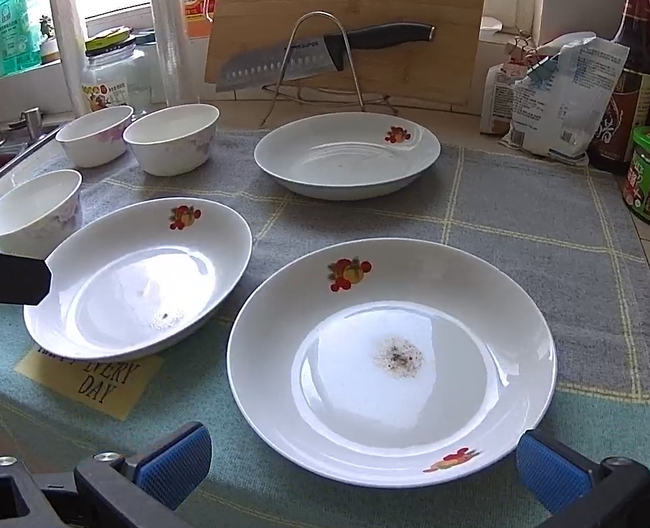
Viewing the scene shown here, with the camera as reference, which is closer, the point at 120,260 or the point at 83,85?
the point at 120,260

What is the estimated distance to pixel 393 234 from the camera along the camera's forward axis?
0.391 meters

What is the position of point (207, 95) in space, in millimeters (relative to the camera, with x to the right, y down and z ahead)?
(-189, -272, 717)

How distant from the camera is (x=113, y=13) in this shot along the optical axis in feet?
2.631

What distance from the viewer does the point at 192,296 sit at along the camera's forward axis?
1.107 feet

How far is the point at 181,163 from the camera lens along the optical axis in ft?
1.594

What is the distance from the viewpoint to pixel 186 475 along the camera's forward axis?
11.0 centimetres

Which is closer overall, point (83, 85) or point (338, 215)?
point (338, 215)

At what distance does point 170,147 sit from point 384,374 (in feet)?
1.081

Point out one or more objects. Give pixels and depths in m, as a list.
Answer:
- towel (542,214): 0.405 m

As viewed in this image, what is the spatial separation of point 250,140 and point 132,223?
217 mm

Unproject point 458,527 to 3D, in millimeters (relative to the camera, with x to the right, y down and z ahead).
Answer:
(63, 126, 198)

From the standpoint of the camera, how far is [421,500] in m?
0.211

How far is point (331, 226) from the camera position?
406mm

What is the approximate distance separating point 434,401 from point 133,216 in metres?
0.294

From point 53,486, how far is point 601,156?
0.565 meters

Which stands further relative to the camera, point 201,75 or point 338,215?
point 201,75

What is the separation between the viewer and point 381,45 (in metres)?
0.497
